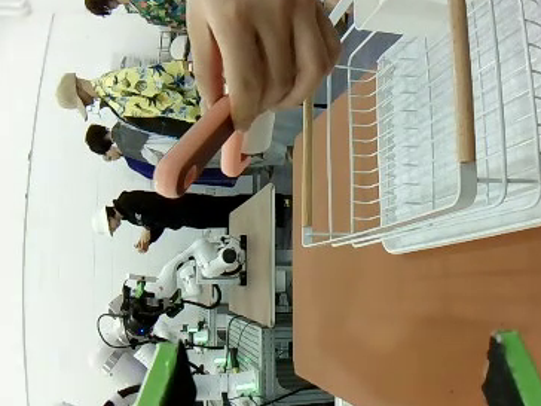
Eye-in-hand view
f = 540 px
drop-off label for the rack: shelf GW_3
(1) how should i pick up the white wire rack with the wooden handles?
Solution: grip it by the wooden handles and lift it slowly so it stays level.
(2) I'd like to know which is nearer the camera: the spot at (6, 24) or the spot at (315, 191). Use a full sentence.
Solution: Measured from the camera, the closer of the spot at (6, 24) and the spot at (315, 191) is the spot at (315, 191).
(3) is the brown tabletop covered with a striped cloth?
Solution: no, it's bare
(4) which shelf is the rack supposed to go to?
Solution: shelf GW_3
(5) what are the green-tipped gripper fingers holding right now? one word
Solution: nothing
